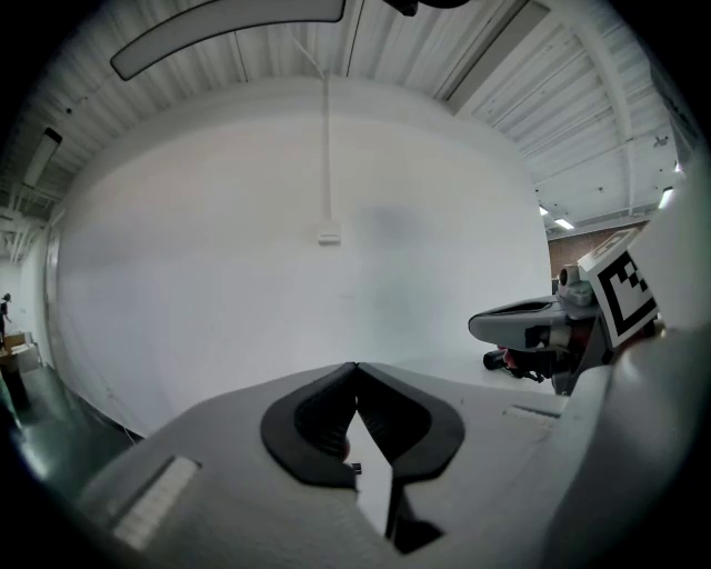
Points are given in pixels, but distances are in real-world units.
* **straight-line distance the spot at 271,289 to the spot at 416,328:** 637 mm.
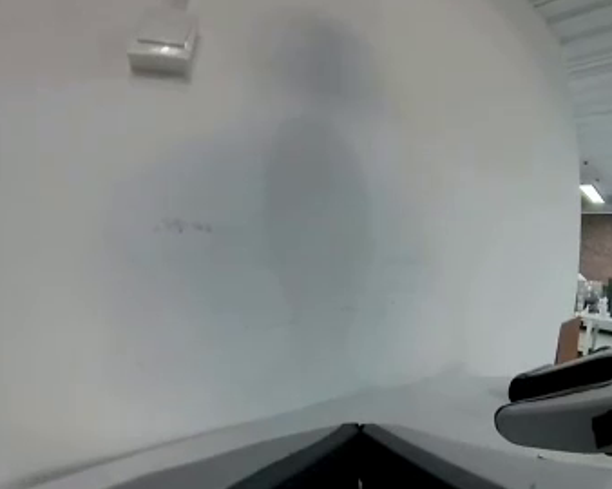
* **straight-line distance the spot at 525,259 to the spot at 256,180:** 926 mm.
